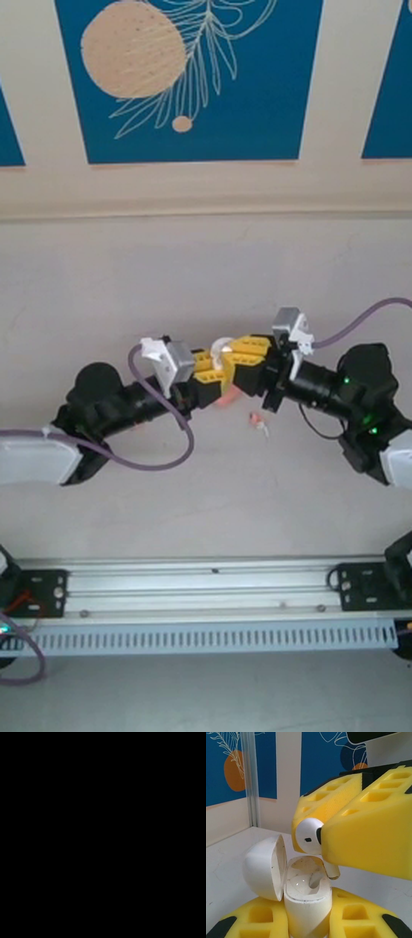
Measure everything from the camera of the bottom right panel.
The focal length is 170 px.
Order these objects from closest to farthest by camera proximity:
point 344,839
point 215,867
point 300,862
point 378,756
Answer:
point 344,839, point 300,862, point 378,756, point 215,867

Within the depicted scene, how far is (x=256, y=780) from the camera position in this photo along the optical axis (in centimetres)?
74.5

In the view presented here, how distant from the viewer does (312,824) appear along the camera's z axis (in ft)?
0.215

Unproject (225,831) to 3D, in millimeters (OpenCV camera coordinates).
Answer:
(-341, -15, 678)

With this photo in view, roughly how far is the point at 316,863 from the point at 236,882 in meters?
0.390

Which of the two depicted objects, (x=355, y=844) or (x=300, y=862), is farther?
(x=300, y=862)

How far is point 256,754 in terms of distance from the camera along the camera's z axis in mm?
709

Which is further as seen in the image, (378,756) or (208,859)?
(208,859)

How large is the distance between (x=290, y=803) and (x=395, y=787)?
0.674m

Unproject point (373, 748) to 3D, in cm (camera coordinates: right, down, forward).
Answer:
(4.9, -6.6, 12.9)

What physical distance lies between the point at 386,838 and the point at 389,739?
0.093 m

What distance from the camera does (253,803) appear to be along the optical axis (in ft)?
2.540

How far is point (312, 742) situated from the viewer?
2.004 feet

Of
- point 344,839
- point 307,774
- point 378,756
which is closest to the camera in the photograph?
point 344,839

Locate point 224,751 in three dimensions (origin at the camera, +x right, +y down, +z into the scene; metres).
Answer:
(-0.312, -0.309, 0.610)

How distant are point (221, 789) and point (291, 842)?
33.0cm

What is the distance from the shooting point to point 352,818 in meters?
0.059

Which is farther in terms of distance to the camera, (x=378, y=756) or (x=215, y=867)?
(x=215, y=867)

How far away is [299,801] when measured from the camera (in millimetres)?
98

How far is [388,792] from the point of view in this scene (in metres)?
0.067

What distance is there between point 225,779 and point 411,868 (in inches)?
28.03

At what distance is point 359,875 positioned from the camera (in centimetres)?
46.5

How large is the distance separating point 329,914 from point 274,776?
72.2cm
